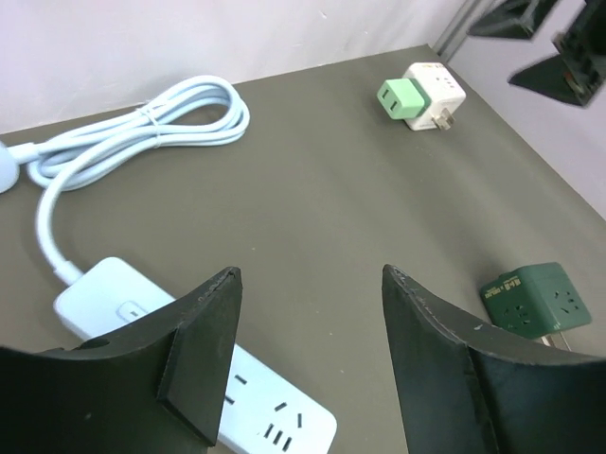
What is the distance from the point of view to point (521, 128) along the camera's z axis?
58.0cm

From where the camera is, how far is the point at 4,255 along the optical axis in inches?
8.86

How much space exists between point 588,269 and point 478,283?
7.44 inches

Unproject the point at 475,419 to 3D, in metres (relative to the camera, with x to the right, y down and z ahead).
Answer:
(0.029, 0.034, 0.064)

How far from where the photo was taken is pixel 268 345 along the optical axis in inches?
10.11

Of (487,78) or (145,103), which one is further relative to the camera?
(487,78)

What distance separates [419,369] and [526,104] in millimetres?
605

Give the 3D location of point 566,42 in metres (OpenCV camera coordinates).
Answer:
(0.219, -0.157, 0.309)

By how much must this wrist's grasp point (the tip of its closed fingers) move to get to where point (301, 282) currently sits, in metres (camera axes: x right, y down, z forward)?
(-0.006, 0.024, 0.142)

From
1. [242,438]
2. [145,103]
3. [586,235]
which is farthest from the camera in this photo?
[586,235]

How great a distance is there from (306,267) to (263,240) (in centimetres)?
4.0

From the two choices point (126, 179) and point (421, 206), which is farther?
point (421, 206)

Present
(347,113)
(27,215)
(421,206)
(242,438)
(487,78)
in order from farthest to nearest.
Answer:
(487,78)
(347,113)
(421,206)
(27,215)
(242,438)

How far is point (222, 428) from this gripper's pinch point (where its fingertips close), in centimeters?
11.1

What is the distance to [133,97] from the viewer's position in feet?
1.029

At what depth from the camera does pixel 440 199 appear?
40.6cm

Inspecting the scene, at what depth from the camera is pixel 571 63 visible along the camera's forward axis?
12.88 inches

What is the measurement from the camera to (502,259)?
39.2cm

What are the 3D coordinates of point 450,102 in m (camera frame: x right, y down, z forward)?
(0.164, -0.144, 0.423)

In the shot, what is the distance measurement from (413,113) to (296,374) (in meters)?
0.306

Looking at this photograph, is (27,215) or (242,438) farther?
(27,215)

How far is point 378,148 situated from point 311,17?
15.2 cm

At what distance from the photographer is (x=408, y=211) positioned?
0.377 meters

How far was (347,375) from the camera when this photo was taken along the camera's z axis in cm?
26.7

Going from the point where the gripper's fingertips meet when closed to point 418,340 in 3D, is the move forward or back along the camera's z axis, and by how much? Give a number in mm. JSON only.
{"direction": "back", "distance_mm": 53}

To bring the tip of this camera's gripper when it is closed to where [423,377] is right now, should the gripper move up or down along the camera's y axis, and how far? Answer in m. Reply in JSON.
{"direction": "down", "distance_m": 0.019}

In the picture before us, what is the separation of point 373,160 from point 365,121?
5.9cm
